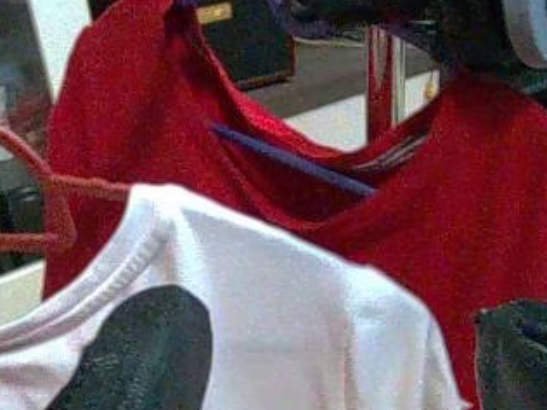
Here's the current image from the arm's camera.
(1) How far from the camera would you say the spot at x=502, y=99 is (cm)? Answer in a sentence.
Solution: It's roughly 28.6 cm from the lens.
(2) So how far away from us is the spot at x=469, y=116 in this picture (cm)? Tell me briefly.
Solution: Roughly 29.4 cm.
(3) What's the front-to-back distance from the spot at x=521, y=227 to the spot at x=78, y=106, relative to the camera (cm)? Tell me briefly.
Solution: 12.0 cm, approximately.
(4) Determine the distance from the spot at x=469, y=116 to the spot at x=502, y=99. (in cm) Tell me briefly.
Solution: Just about 1.5 cm.
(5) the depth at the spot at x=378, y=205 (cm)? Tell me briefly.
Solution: Estimated at 32.0 cm.
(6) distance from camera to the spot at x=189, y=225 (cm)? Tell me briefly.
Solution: Looks like 27.8 cm.
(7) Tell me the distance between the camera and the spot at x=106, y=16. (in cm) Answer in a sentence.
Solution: The camera is 40.1 cm from the spot at x=106, y=16.
